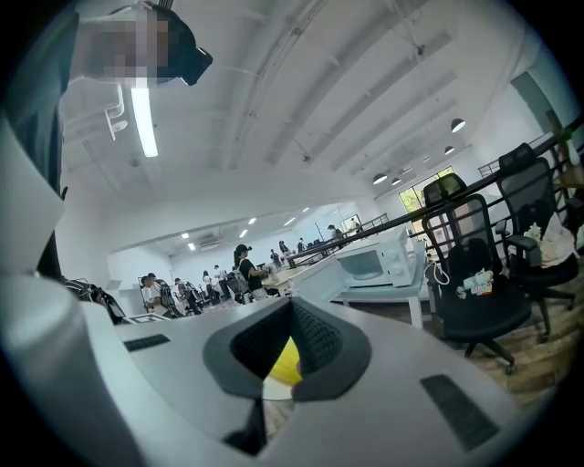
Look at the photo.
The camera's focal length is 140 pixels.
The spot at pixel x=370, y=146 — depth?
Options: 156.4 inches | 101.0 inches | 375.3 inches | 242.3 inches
156.4 inches
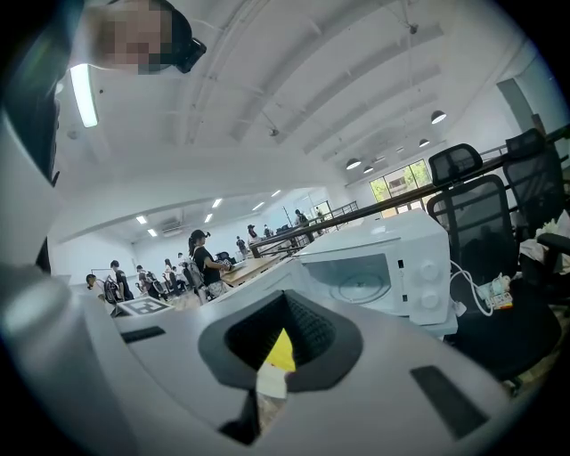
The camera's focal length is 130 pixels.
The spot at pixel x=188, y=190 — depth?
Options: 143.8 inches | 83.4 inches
83.4 inches
